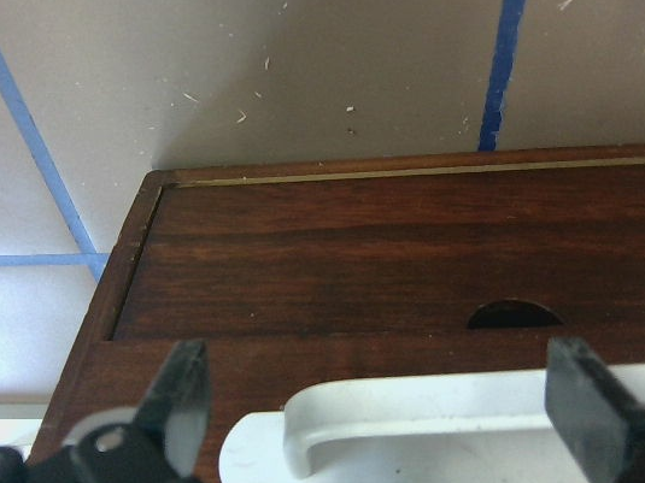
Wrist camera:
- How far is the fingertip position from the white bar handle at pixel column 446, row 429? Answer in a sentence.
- The separation between the fingertips and the white bar handle at pixel column 446, row 429 measures 36 mm.
